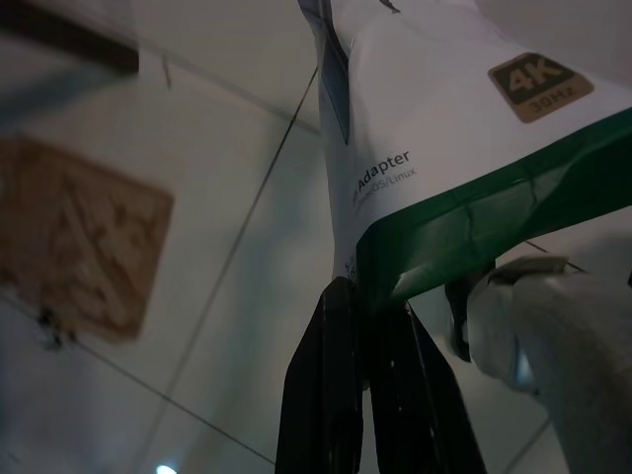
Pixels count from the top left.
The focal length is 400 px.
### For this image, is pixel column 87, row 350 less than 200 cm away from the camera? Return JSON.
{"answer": true}

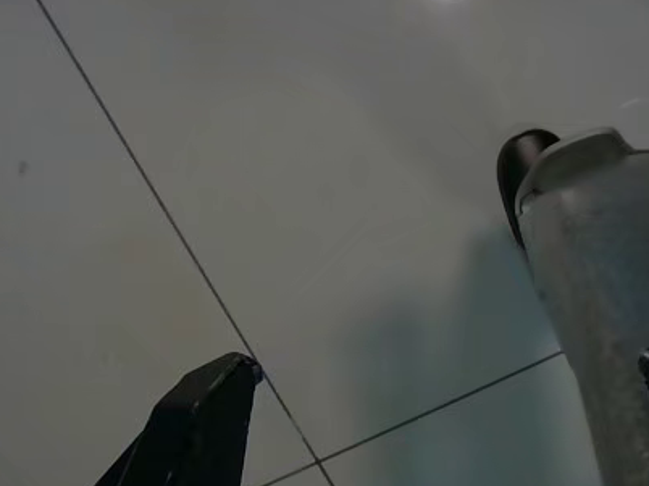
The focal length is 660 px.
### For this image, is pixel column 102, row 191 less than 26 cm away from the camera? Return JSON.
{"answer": false}

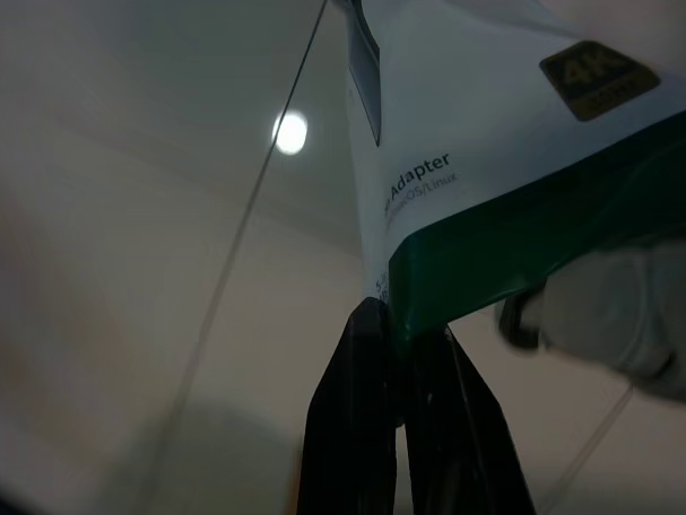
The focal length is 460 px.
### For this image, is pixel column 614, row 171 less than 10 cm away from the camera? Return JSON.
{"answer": true}

